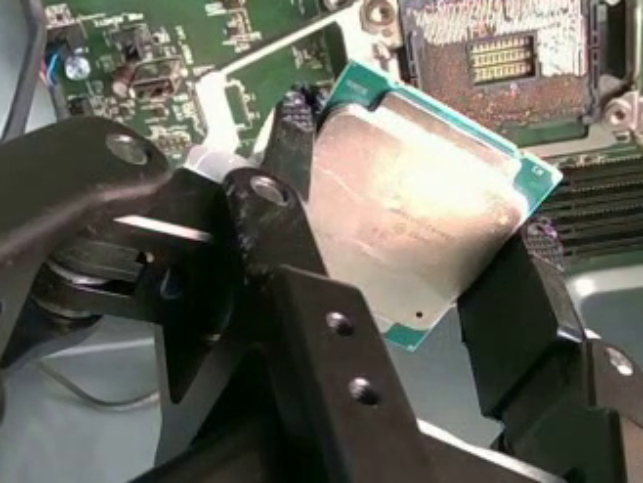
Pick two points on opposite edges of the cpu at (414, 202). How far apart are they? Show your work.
True size ≈ 4.0 cm
Edges: (325, 125), (484, 263)
Apparent size = √((484 − 325)² + (263 − 125)²) = 211 px
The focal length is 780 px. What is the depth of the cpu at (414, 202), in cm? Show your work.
Distance from the camera = focal length × true size / apparent size = 780 × 4.0 / 211 = 14.8 cm
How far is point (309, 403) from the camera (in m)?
0.08
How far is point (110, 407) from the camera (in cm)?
28.1
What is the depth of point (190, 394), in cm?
10.7
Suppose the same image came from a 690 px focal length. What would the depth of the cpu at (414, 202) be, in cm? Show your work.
Distance from the camera = focal length × true size / apparent size = 690 × 4.0 / 211 = 13.1 cm
